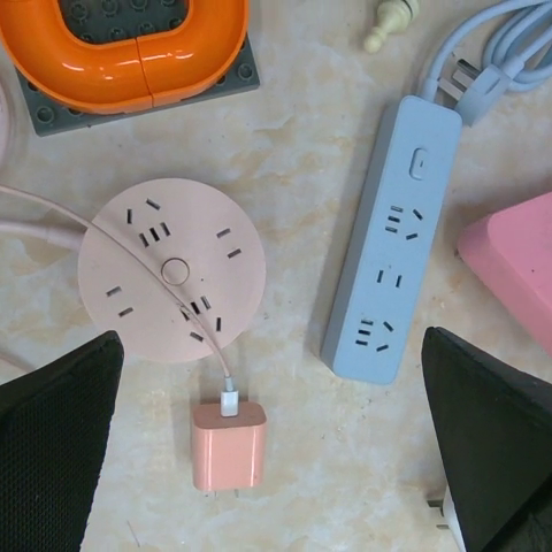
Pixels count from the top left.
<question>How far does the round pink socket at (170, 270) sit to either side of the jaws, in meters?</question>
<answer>Left by 0.06 meters.</answer>
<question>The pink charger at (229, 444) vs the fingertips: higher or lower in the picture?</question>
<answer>Lower.</answer>
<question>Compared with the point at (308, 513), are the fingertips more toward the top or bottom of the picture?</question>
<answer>Top.</answer>
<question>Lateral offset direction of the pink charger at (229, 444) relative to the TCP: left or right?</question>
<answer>Left.</answer>
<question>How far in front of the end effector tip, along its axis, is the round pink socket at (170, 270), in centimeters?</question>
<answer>9 centimeters.</answer>
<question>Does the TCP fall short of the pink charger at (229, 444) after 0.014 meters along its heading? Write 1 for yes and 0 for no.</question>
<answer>1</answer>
